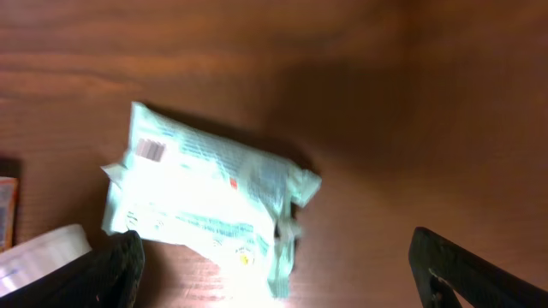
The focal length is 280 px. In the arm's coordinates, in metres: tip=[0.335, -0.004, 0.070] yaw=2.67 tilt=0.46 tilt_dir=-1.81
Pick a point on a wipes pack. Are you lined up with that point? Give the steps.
Wipes pack: pixel (204, 192)
Spot straight below the gripper: (284, 216)
Offset right in the image ≈ -0.047 m
Offset up in the image ≈ 0.013 m
Image right, in the arm's axes = (cos(yaw), sin(yaw)) = (cos(2.67), sin(2.67)) = (-0.891, 0.454)
Image up, in the arm's axes = (-sin(yaw), cos(yaw)) = (-0.454, -0.891)
Move = offset right * image right + offset up * image up = -0.047 * (-0.891, 0.454) + 0.013 * (-0.454, -0.891) = (0.036, -0.033) m
Goal = tip + move = (0.335, -0.004) + (0.036, -0.033) = (0.371, -0.037) m
Length of the move = sqrt(0.036^2 + (-0.033)^2) = 0.049 m
Lined up (within 0.02 m)? 0.049 >= 0.02, so no
